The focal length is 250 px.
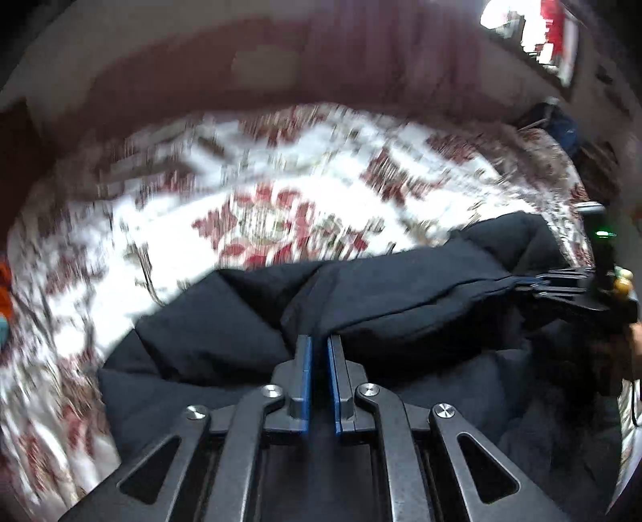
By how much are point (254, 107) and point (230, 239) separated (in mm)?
664

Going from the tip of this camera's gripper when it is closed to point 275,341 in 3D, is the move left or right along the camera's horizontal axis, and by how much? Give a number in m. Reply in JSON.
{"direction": "left", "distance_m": 0.027}

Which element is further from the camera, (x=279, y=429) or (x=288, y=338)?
(x=288, y=338)

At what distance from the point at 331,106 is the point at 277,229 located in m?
0.444

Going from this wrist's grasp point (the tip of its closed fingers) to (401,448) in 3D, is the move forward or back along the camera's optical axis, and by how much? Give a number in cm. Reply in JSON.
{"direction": "back", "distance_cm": 7.9}

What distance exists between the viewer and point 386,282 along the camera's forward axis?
15.5cm

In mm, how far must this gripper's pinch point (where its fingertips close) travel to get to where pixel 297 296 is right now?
45

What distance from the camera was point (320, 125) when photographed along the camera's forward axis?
46.4cm

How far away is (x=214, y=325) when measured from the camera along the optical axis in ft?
0.495

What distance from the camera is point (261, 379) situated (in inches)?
5.77

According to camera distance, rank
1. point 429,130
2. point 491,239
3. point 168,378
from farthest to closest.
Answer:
1. point 429,130
2. point 491,239
3. point 168,378

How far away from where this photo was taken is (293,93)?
0.624 meters

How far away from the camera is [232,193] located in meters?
0.273

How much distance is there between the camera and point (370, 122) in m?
0.487

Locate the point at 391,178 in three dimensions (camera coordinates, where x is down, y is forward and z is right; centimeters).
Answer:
(-17.6, 39.4, 12.9)

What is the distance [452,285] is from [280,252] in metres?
0.156

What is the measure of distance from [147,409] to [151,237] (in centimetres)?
19.3

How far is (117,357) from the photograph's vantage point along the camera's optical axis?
123mm

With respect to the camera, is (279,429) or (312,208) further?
(312,208)

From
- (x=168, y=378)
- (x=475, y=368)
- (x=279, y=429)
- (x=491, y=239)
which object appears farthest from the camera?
(x=491, y=239)

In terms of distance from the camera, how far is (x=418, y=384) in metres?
0.149

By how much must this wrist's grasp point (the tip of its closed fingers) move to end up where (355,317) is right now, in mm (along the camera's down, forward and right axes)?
(-14, 0, 20)

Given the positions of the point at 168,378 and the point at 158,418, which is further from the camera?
the point at 168,378

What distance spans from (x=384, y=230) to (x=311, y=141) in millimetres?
277

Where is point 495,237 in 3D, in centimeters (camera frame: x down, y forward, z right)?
(-5.2, 24.6, 22.1)

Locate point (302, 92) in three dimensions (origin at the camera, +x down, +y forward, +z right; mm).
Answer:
(-595, 625, -47)

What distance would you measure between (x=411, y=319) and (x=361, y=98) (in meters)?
0.801
